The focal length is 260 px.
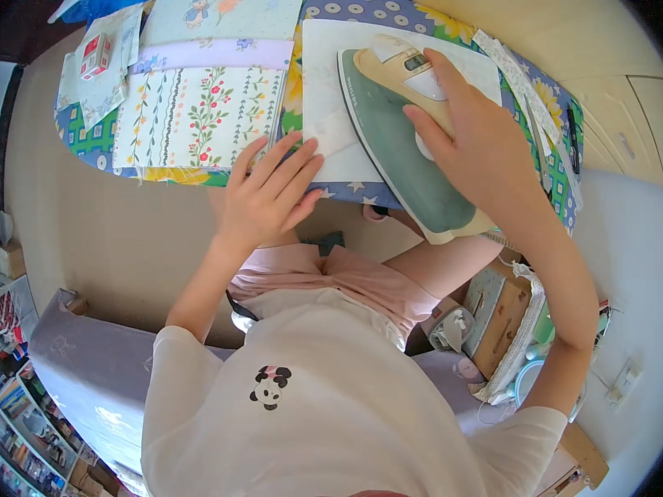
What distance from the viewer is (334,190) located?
27.6 centimetres

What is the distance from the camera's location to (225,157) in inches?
9.55

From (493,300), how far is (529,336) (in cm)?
23.0

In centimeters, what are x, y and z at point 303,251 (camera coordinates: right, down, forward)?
(-5.9, 0.7, 53.8)

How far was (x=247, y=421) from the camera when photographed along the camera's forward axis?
0.596 ft

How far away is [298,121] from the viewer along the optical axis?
9.76 inches

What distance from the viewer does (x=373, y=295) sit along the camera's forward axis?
47.5 centimetres

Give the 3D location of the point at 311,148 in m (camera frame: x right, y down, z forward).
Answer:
(-0.020, -0.104, 0.249)

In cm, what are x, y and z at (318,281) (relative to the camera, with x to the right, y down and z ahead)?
(-2.3, 6.2, 47.5)

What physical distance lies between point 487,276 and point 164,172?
3.132 feet

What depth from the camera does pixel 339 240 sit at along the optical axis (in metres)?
0.742

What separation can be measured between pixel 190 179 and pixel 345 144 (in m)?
0.177

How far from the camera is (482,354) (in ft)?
2.461

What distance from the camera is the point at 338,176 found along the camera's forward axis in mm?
270

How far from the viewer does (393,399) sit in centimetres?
21.6
